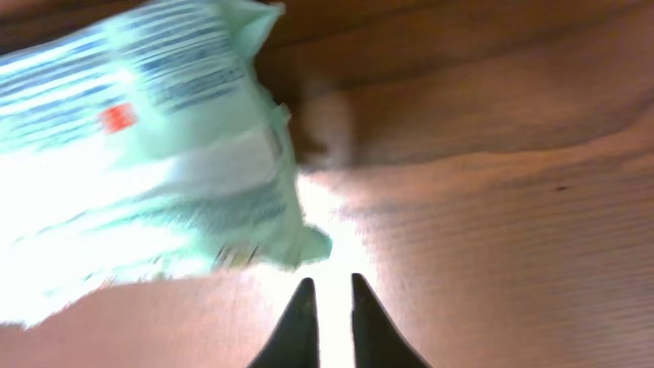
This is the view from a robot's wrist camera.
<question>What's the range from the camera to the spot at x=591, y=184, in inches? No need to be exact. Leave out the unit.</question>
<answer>5</answer>
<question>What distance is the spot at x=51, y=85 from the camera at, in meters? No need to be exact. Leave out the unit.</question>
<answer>0.07</answer>
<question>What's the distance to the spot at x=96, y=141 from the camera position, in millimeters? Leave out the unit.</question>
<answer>73</answer>
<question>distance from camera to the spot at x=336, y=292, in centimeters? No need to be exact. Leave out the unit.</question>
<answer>14</answer>
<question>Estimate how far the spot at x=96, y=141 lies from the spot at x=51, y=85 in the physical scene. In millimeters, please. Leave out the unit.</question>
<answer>15</answer>
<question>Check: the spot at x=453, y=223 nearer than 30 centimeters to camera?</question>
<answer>Yes.</answer>
